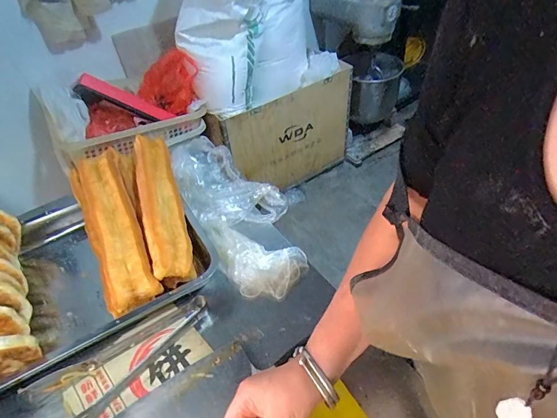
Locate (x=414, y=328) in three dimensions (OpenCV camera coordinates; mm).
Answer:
(95, 84, 256)

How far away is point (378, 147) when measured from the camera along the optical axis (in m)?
2.033

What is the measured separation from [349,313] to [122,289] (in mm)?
305

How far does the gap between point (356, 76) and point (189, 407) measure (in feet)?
5.831

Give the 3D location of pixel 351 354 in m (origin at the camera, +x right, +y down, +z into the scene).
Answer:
(0.073, 0.146, 0.367)

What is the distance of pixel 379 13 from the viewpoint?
5.565 ft

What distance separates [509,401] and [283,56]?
5.088 feet

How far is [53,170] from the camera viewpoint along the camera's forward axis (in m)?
1.421

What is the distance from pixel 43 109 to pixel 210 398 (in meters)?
1.150

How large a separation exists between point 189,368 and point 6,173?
50.41 inches

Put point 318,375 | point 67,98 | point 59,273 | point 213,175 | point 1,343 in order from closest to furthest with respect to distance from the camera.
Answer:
point 318,375 → point 1,343 → point 59,273 → point 213,175 → point 67,98

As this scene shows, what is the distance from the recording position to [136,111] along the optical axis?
1258 mm

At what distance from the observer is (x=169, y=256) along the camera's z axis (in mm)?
505

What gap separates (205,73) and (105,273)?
956mm

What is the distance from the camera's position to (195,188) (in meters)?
0.673

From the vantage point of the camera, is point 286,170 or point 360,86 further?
point 360,86

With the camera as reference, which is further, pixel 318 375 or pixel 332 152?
pixel 332 152

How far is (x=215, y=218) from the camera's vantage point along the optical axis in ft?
2.001

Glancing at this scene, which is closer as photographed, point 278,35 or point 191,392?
point 191,392

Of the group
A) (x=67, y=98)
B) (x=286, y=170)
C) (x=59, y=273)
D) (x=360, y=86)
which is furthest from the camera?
(x=360, y=86)

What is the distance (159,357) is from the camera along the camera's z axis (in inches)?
18.68

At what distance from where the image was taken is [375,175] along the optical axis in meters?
1.889

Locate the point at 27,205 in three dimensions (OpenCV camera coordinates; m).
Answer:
(-0.994, -0.015, 1.446)
